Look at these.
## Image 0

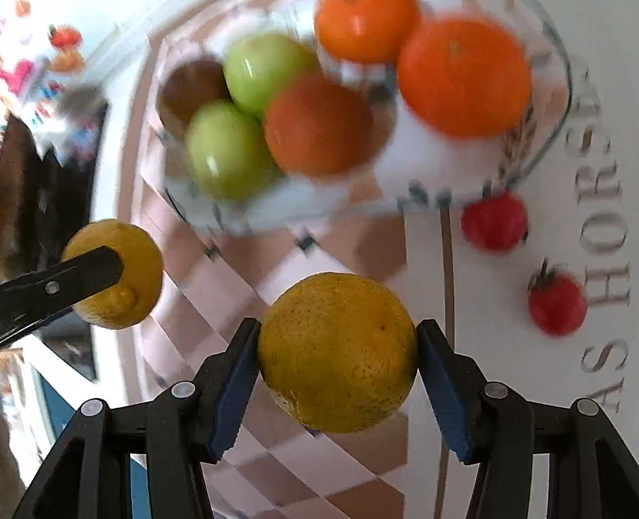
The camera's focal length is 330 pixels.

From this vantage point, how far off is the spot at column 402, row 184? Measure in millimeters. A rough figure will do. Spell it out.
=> one hundred fifty-eight millimetres
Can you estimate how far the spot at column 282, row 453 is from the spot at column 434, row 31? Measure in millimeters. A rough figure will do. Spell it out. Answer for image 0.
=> two hundred sixty-nine millimetres
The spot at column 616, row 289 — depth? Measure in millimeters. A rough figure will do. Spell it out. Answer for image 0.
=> one hundred sixteen millimetres
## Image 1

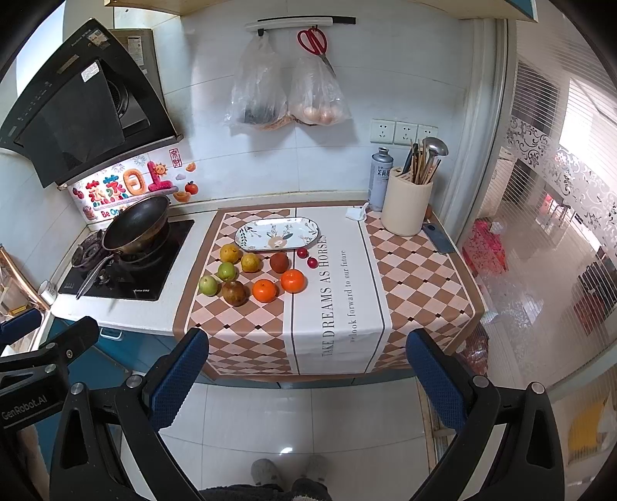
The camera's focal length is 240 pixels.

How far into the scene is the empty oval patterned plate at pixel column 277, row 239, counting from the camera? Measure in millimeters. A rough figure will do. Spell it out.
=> seven hundred eighty-two millimetres
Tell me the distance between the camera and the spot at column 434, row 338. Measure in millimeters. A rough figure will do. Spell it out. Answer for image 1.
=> six hundred five millimetres
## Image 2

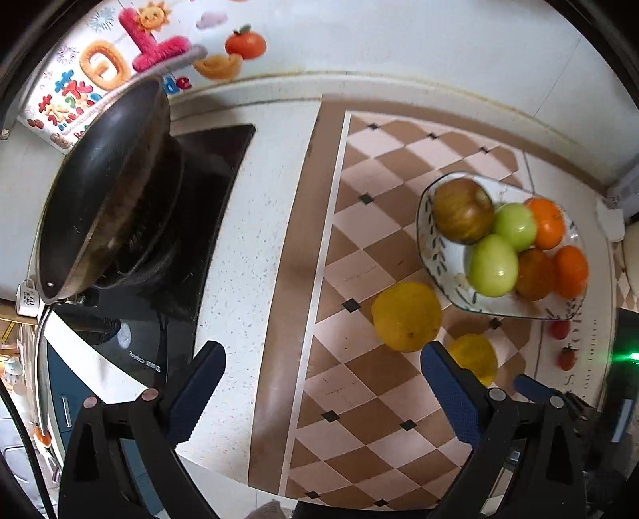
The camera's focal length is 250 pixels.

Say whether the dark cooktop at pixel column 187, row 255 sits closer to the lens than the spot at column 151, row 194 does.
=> no
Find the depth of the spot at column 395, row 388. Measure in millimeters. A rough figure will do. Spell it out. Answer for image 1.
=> one thousand one hundred three millimetres
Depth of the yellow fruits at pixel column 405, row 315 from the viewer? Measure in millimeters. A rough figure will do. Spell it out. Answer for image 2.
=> one hundred eighty-three millimetres
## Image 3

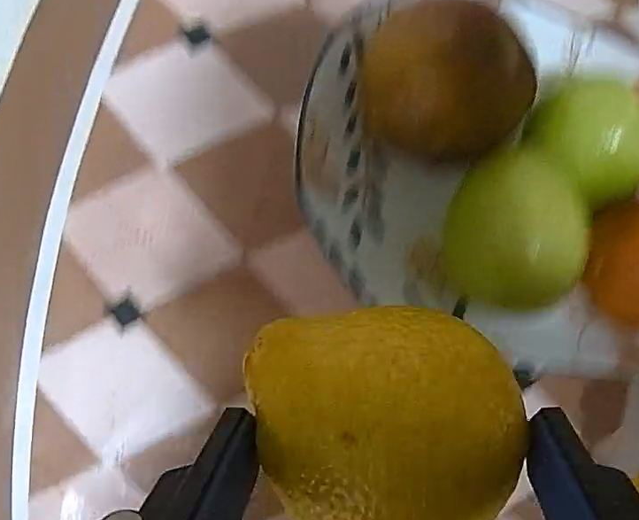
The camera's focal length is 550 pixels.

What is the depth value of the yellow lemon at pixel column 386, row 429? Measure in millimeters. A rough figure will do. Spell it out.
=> ninety-one millimetres
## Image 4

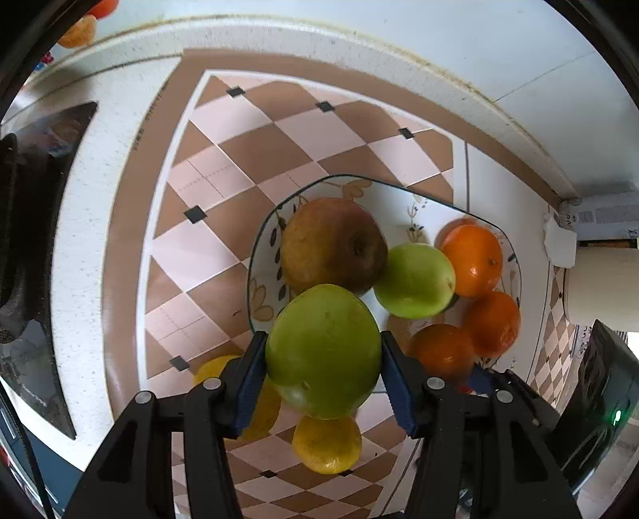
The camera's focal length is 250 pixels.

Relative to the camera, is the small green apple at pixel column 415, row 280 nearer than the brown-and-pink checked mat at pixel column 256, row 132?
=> yes
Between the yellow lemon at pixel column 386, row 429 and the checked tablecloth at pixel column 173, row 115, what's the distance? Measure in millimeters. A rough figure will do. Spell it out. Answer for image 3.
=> one hundred seventy millimetres
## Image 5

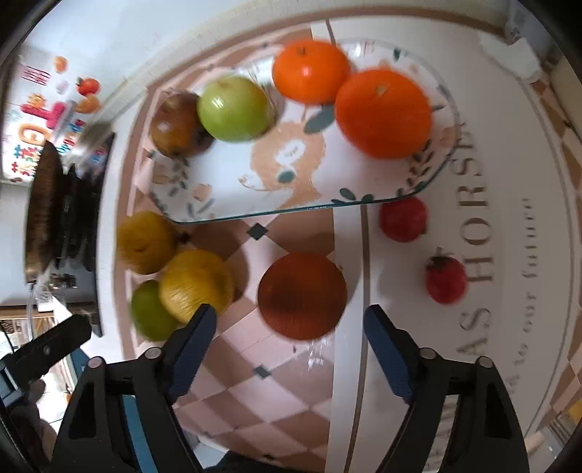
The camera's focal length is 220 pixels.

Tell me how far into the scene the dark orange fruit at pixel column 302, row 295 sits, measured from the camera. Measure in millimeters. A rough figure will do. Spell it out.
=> one hundred twelve millimetres
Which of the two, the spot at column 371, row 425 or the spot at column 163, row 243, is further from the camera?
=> the spot at column 163, row 243
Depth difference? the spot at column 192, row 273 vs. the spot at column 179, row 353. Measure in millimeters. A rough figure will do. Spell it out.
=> seventy-one millimetres
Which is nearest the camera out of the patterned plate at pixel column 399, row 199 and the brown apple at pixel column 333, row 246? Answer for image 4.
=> the brown apple
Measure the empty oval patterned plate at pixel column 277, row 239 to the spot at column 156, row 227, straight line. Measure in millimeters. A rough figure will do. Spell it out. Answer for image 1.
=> four hundred fifteen millimetres
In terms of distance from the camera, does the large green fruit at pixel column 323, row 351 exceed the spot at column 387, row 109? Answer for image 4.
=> no
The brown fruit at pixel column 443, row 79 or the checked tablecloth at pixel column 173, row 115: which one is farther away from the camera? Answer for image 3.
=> the checked tablecloth
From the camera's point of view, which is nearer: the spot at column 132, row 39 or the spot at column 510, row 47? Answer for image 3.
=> the spot at column 510, row 47
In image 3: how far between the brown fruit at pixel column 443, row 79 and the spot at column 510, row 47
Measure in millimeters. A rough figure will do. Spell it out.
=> twenty-nine millimetres
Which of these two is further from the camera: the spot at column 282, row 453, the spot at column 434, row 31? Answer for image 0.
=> the spot at column 282, row 453
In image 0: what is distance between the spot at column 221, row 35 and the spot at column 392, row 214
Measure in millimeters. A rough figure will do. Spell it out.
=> two hundred fifty-three millimetres
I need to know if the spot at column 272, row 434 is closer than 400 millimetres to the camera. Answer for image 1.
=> no
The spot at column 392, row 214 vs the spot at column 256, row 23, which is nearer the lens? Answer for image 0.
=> the spot at column 392, row 214
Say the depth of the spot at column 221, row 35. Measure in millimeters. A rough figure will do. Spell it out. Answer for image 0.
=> two hundred fifty-nine millimetres
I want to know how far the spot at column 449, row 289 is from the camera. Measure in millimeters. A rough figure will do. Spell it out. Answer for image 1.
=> six hundred nine millimetres
